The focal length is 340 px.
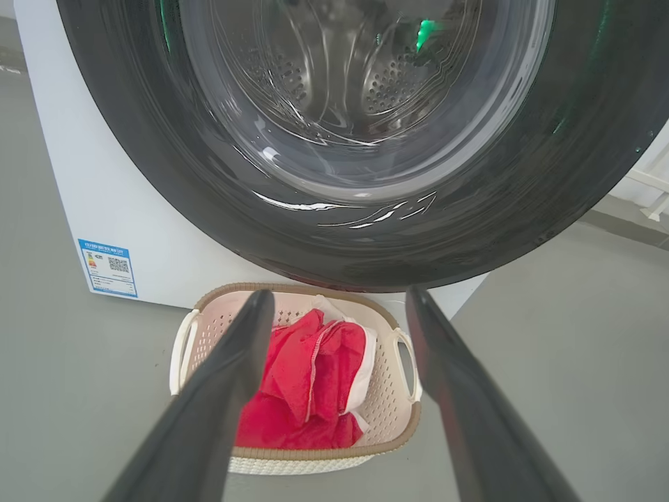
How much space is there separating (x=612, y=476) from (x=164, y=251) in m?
0.930

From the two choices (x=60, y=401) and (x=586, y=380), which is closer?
(x=60, y=401)

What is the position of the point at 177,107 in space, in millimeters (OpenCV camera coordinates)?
(-158, -145, 346)

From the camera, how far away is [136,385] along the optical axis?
1.545 feet

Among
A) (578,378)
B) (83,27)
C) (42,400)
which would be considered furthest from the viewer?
(578,378)

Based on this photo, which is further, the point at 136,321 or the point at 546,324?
the point at 546,324

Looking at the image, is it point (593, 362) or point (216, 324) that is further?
point (593, 362)

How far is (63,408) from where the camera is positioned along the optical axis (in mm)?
421

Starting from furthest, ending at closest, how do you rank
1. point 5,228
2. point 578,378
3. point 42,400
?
1. point 578,378
2. point 5,228
3. point 42,400

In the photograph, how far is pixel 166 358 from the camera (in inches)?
20.15

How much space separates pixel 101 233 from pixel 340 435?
431mm

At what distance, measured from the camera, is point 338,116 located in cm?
43.3

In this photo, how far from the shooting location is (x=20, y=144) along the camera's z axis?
2.404 feet

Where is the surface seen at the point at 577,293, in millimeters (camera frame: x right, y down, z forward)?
(824, 145, 1118)

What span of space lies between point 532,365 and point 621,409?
26.1 cm

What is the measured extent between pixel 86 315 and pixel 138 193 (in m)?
0.253

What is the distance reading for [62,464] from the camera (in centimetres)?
37.9

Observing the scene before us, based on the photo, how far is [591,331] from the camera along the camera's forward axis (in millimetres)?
989

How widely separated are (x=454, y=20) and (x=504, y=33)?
0.053 m

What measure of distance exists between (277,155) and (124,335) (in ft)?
1.197

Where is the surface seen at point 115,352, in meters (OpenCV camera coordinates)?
(-0.325, 0.150, 0.494)

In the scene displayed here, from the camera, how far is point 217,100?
381 millimetres

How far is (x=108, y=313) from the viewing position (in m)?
0.533
